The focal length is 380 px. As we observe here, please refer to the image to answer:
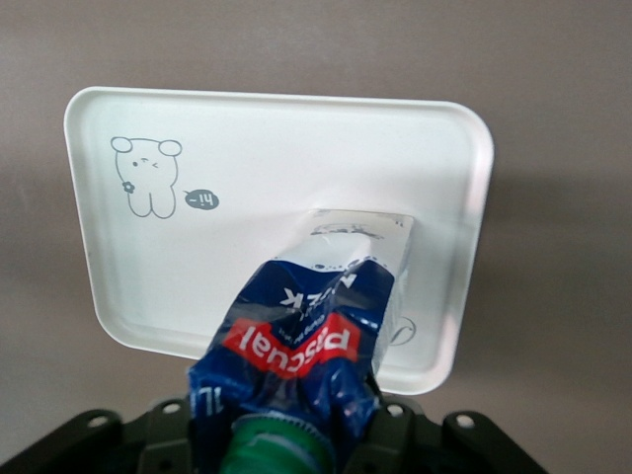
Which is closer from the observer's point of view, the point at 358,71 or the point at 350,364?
the point at 350,364

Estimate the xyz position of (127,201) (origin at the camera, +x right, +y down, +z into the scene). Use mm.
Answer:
(-155, -30, 309)

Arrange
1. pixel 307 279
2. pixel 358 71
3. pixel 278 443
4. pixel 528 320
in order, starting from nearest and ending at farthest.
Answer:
pixel 278 443, pixel 307 279, pixel 358 71, pixel 528 320

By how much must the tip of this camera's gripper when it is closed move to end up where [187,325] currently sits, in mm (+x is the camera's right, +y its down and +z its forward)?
(-106, 17, 174)

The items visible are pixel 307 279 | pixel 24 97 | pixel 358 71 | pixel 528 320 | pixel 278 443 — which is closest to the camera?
pixel 278 443

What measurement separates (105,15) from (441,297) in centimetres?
31.4

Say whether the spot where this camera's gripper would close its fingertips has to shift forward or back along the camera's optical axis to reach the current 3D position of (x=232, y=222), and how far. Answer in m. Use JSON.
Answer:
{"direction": "forward", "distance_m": 0.133}

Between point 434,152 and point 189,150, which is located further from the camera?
point 189,150

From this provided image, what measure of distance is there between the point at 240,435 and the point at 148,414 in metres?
0.030

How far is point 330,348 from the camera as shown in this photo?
0.118 metres

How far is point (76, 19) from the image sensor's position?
271mm

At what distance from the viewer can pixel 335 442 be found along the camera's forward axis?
0.107 metres

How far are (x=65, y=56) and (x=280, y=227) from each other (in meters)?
0.205

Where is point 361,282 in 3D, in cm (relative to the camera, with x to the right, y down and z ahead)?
(1.7, 1.7, 14.8)

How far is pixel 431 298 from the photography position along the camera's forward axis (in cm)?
28.2

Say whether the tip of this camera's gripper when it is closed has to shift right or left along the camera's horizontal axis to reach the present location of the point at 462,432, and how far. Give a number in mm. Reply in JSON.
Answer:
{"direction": "right", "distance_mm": 50}

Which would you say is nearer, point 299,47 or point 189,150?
point 299,47

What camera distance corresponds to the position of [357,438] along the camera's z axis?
10.2cm

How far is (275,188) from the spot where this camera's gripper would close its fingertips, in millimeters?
153

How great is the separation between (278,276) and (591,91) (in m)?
0.216

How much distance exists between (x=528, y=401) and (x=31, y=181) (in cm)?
44.7

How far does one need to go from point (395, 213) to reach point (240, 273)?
132mm

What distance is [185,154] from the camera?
28.6cm

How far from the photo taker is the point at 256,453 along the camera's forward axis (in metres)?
0.097

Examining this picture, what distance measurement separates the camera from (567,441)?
0.984ft

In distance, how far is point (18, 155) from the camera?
0.317 meters

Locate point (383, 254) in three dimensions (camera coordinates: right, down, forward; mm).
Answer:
(30, 7, 176)
